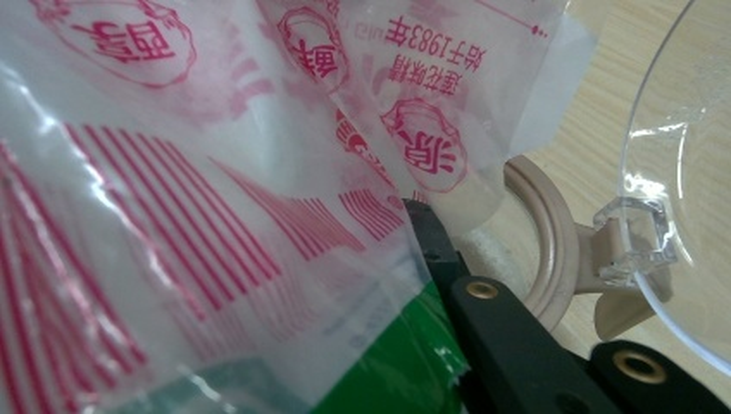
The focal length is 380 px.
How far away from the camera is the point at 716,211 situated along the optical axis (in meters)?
0.19

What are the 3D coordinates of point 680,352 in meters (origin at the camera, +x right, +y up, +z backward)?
(0.140, -0.064, -0.165)

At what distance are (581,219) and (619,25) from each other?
0.537 ft

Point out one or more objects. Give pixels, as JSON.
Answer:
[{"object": "beige seal ring", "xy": [552, 250]}]

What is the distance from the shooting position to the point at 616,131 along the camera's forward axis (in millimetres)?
223

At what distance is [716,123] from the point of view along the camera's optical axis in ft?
0.70

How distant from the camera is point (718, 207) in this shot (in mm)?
192

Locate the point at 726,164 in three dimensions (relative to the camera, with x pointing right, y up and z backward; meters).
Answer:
(0.198, 0.024, -0.203)

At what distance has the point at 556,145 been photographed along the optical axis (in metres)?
0.22

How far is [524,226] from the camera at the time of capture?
20.3 centimetres

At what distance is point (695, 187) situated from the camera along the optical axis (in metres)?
0.20

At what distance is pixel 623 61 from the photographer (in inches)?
9.75
